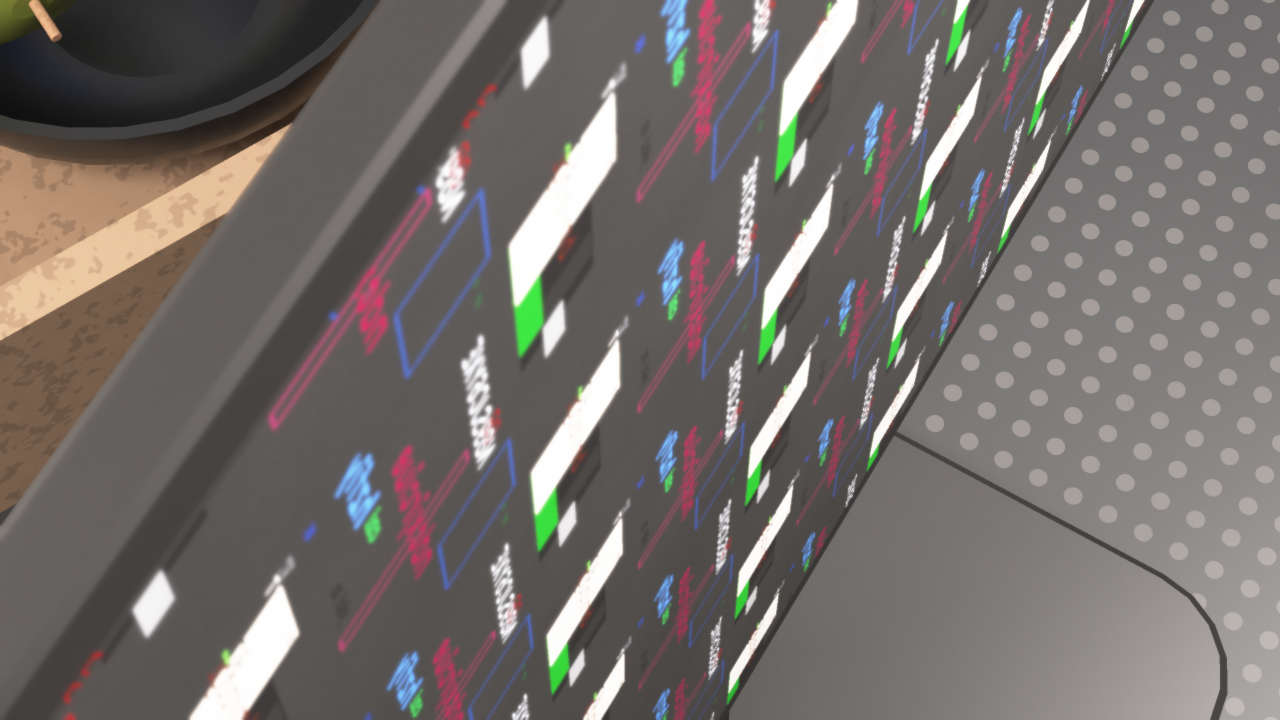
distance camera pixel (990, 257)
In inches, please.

21.5

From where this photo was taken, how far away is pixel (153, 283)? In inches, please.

24.0

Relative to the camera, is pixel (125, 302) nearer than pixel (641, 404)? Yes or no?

No

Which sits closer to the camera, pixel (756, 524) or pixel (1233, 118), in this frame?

pixel (756, 524)

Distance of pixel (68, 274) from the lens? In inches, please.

23.6

